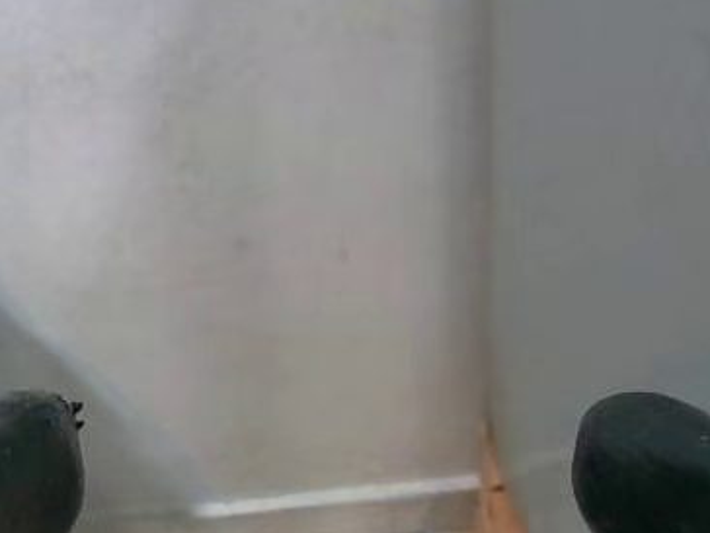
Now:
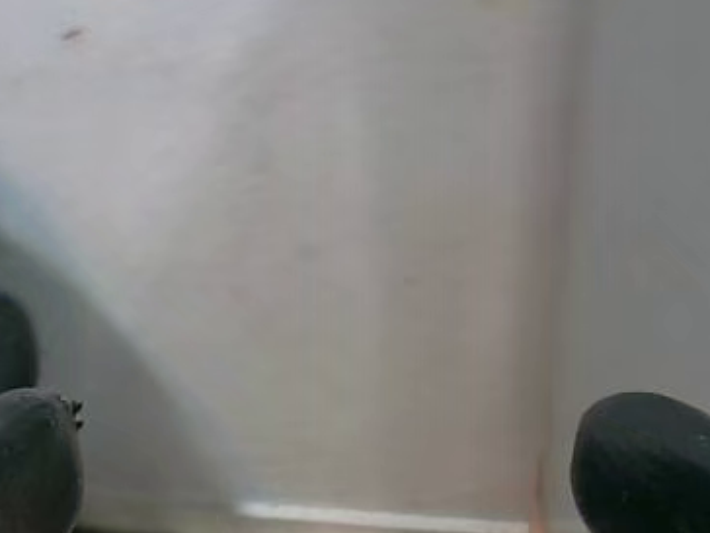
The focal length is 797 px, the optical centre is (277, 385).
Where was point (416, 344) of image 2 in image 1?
[353, 319]
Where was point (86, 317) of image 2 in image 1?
[18, 343]
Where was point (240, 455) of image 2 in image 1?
[192, 458]
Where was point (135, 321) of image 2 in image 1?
[70, 339]
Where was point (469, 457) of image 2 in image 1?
[414, 420]
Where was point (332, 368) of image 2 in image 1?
[275, 355]
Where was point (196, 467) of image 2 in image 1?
[148, 478]
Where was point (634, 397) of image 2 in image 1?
on the gripper
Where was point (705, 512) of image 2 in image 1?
on the gripper
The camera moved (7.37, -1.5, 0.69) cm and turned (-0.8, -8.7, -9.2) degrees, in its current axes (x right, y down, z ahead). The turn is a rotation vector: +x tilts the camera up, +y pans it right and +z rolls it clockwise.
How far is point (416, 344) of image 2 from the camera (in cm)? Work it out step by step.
In image 1: (353, 319)
Lens distortion: small
Without the rotation = (353, 319) rotated by (0.8, 8.7, 9.2) degrees = (488, 329)
Disparity in x = 488 − 416 = 72 px
Pixels from centre = 488 − 277 = 211 px
Depth = (focal length × move right − pixels from centre × move ahead) / disparity = (797 × 7.37 − 211 × 0.69) / 72 = (5873.89 − 145.59) / 72 = 5728.3 / 72 = 79.6 cm
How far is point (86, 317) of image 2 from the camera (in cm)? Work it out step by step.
In image 1: (18, 343)
Lens distortion: small
Without the rotation = (18, 343) rotated by (0.8, 8.7, 9.2) degrees = (156, 304)
Disparity in x = 156 − 86 = 70 px
Pixels from centre = 156 − 277 = -121 px
Depth = (focal length × move right − pixels from centre × move ahead) / disparity = (797 × 7.37 − (-121) × 0.69) / 70 = (5873.89 − (-83.49)) / 70 = 5957.38 / 70 = 85.1 cm
